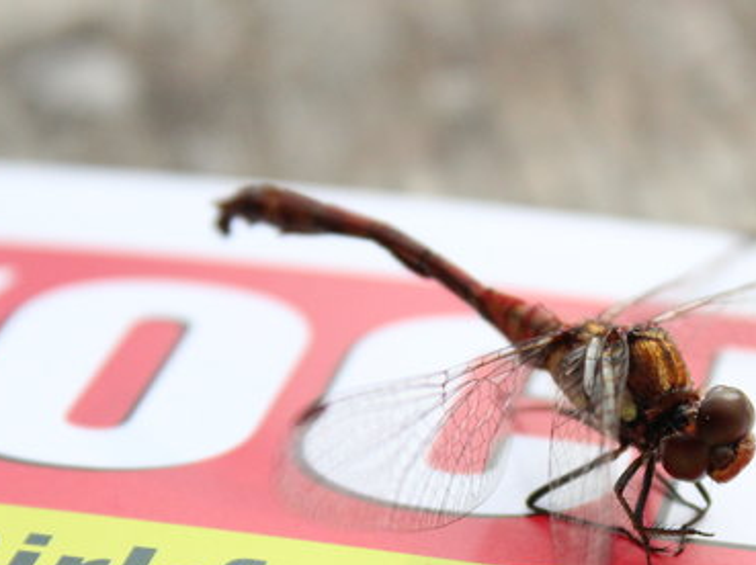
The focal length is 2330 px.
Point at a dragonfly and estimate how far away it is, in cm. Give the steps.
Pixel: (488, 387)
Edge pixels: (218, 222), (734, 473)
Span in the image = sqrt((734 - 218)^2 + (473 - 222)^2) = 574 px
Actual span: about 3.4 cm
Distance = focal length * actual span / span in the image = 2330 * 3.4 / 574 = 13.8 cm
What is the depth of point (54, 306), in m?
0.158
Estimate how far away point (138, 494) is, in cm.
14.0
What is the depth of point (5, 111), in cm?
18.2
